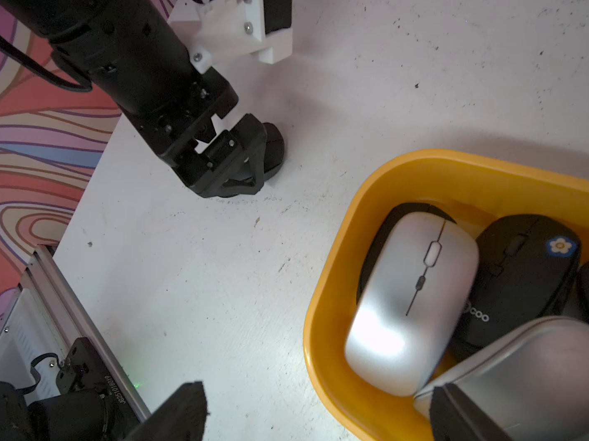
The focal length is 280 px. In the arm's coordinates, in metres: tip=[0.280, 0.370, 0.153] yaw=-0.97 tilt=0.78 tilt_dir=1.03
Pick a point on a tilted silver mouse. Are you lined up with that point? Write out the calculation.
Tilted silver mouse: pixel (542, 381)
Spot straight below the gripper: (378, 361)
Error right in the image ≈ 0.080 m
Error up in the image ≈ -0.002 m
Image right, in the arm's axes = (cos(yaw), sin(yaw)) = (cos(-0.97), sin(-0.97)) = (0.565, -0.825)
Image up, in the arm's axes = (-sin(yaw), cos(yaw)) = (0.825, 0.565)
Move = error right * image right + error up * image up = 0.080 * (0.565, -0.825) + (-0.002) * (0.825, 0.565) = (0.044, -0.067) m
Goal = tip + move = (0.280, 0.370) + (0.044, -0.067) = (0.324, 0.303) m
Length of the move = sqrt(0.044^2 + (-0.067)^2) = 0.080 m
Lined up (within 0.02 m)? 0.080 >= 0.02, so no
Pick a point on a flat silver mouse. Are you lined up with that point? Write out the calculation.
Flat silver mouse: pixel (408, 303)
Spot straight below the gripper: (378, 361)
Error right in the image ≈ 0.020 m
Error up in the image ≈ 0.032 m
Image right, in the arm's axes = (cos(yaw), sin(yaw)) = (cos(-0.97), sin(-0.97)) = (0.565, -0.825)
Image up, in the arm's axes = (-sin(yaw), cos(yaw)) = (0.825, 0.565)
Move = error right * image right + error up * image up = 0.020 * (0.565, -0.825) + 0.032 * (0.825, 0.565) = (0.038, 0.002) m
Goal = tip + move = (0.280, 0.370) + (0.038, 0.002) = (0.318, 0.372) m
Length of the move = sqrt(0.038^2 + 0.002^2) = 0.038 m
Lined up (within 0.02 m)? 0.038 >= 0.02, so no
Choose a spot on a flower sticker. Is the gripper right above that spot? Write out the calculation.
Flower sticker: pixel (560, 246)
Spot straight below the gripper: (378, 361)
Error right in the image ≈ 0.103 m
Error up in the image ≈ 0.062 m
Image right, in the arm's axes = (cos(yaw), sin(yaw)) = (cos(-0.97), sin(-0.97)) = (0.565, -0.825)
Image up, in the arm's axes = (-sin(yaw), cos(yaw)) = (0.825, 0.565)
Move = error right * image right + error up * image up = 0.103 * (0.565, -0.825) + 0.062 * (0.825, 0.565) = (0.109, -0.050) m
Goal = tip + move = (0.280, 0.370) + (0.109, -0.050) = (0.389, 0.320) m
Length of the move = sqrt(0.109^2 + (-0.050)^2) = 0.120 m
Lined up (within 0.02 m)? 0.120 >= 0.02, so no
